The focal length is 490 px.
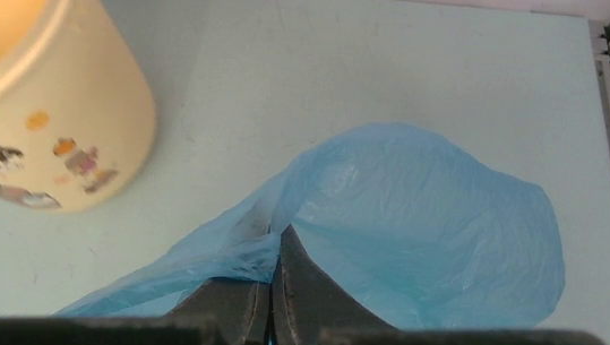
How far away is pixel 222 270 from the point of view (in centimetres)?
10.0

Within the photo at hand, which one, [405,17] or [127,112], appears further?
[405,17]

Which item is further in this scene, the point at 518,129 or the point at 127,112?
the point at 518,129

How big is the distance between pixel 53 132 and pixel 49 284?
214 mm

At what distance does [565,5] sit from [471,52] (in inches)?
6.31

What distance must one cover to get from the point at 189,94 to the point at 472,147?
1.184 feet

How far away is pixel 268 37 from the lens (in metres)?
0.68

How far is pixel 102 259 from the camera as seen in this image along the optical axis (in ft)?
1.73

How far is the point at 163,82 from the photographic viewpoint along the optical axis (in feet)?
2.10

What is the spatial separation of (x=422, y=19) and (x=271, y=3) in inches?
8.50

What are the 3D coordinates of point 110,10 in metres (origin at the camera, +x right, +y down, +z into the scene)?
(-0.287, -0.238, 0.698)

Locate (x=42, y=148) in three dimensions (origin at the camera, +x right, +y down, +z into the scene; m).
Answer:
(-0.218, -0.020, 0.389)

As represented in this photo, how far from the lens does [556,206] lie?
564mm

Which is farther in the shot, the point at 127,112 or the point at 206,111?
the point at 206,111

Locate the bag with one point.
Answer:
[436,217]

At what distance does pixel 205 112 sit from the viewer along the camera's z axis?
61.9cm

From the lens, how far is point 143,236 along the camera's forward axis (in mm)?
541

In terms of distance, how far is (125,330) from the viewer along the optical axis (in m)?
0.03
